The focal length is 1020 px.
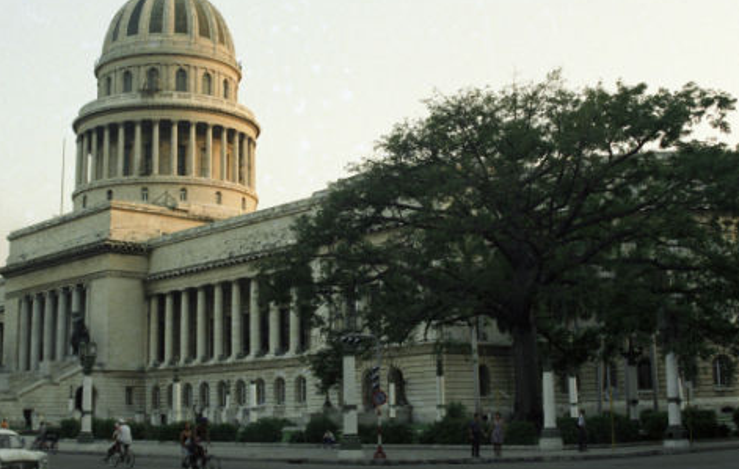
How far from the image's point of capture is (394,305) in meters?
43.9

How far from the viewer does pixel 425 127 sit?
44.1 m

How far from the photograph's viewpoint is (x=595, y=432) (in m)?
43.9

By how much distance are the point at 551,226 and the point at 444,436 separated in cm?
1048

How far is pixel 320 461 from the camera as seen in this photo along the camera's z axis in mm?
37757

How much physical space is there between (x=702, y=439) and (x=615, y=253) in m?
10.5

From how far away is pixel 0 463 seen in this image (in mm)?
24321

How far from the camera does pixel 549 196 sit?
4267 centimetres

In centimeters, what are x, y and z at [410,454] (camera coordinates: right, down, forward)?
(164, 886, 4117)

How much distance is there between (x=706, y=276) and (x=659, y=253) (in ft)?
7.14

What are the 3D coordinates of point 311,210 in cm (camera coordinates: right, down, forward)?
(-434, -176, 7580)

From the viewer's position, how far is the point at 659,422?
47.5m

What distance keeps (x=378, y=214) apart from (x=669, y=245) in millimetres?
12654

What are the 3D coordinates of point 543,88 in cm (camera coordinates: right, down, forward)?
(741, -621, 4324)

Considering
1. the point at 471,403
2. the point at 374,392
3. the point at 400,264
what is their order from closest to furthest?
the point at 374,392 → the point at 400,264 → the point at 471,403

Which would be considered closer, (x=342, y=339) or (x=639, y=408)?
(x=342, y=339)

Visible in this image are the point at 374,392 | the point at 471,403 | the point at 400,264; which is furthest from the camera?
the point at 471,403

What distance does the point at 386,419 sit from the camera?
63.5 m

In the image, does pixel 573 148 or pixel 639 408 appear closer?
pixel 573 148

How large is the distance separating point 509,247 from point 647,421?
11.1 m

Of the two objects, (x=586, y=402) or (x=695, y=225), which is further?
(x=586, y=402)

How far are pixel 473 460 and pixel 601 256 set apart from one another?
12.3 metres

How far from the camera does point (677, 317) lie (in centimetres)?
4187
